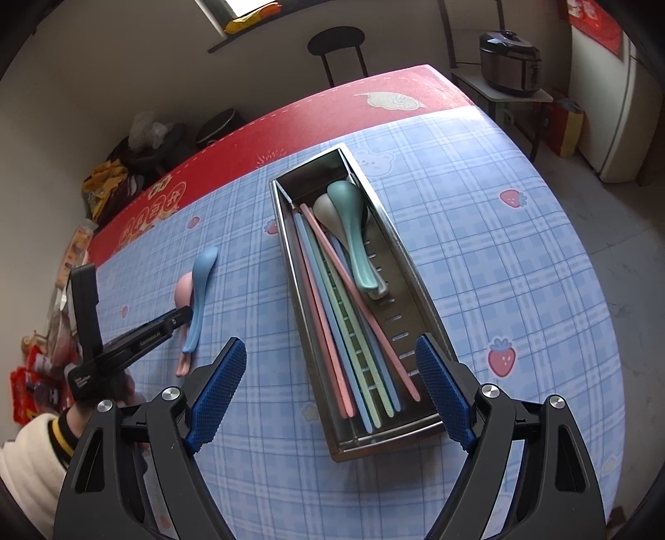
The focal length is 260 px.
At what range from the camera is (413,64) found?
84.6 centimetres

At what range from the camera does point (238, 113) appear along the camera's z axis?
0.958 m

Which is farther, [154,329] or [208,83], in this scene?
[208,83]

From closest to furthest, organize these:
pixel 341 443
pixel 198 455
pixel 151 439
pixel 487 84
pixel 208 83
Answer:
pixel 151 439 < pixel 341 443 < pixel 198 455 < pixel 487 84 < pixel 208 83

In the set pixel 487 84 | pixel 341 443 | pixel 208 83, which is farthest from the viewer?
pixel 208 83

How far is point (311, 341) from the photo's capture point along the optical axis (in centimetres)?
17.7

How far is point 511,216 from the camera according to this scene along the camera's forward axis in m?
0.195

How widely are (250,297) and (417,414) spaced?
0.198m

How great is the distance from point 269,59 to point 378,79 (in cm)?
78.5

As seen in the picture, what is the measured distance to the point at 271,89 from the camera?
0.940m

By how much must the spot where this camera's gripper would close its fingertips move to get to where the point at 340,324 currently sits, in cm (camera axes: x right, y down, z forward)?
(0.9, 0.4, 8.3)

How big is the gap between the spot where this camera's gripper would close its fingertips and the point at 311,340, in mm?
51

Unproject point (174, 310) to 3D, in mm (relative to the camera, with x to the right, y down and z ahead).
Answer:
(-179, 41, 260)

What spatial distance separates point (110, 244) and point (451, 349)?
2.698ft

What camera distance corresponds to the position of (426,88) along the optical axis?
32.6 centimetres

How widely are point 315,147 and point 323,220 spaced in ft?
0.512

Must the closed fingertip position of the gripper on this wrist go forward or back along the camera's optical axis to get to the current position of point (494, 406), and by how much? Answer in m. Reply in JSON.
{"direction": "back", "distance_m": 0.068}

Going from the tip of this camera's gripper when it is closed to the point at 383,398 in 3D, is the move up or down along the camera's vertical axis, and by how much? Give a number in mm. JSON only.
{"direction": "down", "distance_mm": 56}

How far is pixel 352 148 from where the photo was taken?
0.310m

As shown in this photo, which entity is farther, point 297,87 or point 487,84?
point 297,87

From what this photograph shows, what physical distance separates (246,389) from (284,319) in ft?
0.259

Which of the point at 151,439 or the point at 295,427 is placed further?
the point at 295,427

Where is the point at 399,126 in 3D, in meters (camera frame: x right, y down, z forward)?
(0.097, -0.205, 0.300)

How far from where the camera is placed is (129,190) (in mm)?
775

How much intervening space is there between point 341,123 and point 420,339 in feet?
1.165

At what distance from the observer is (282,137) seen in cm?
38.7

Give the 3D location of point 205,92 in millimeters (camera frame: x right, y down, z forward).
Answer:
(-577, -866, 876)
